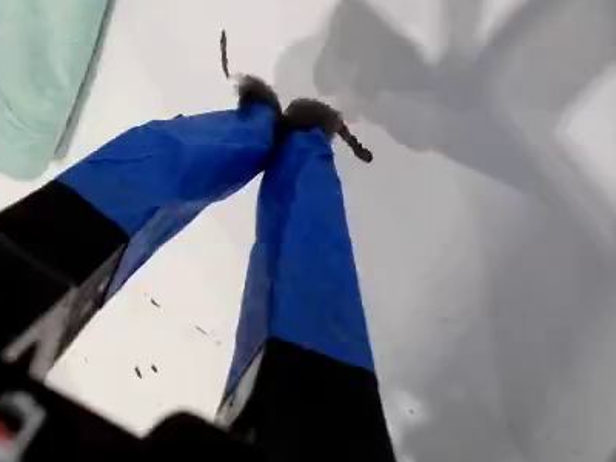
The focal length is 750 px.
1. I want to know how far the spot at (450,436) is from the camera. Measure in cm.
18.2 centimetres
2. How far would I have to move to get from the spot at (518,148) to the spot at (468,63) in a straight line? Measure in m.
0.019 metres
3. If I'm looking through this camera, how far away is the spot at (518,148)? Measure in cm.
14.8 centimetres
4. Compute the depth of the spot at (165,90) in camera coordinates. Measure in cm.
20.4 centimetres
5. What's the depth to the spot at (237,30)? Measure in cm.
18.1 centimetres
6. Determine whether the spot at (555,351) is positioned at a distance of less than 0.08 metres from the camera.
No
